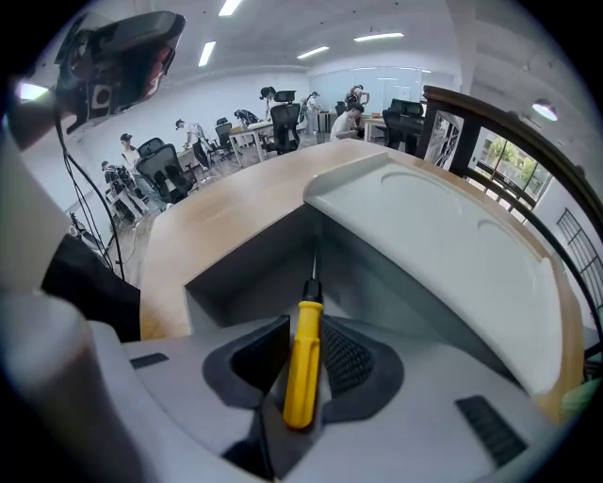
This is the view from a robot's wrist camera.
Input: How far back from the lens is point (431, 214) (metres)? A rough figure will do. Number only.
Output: 0.09
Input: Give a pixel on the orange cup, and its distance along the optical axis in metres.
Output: Not in frame.
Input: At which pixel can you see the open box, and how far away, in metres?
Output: (254, 274), 0.14 metres
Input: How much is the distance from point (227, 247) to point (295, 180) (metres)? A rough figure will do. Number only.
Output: 0.21
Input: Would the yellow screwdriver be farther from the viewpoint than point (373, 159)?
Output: No.
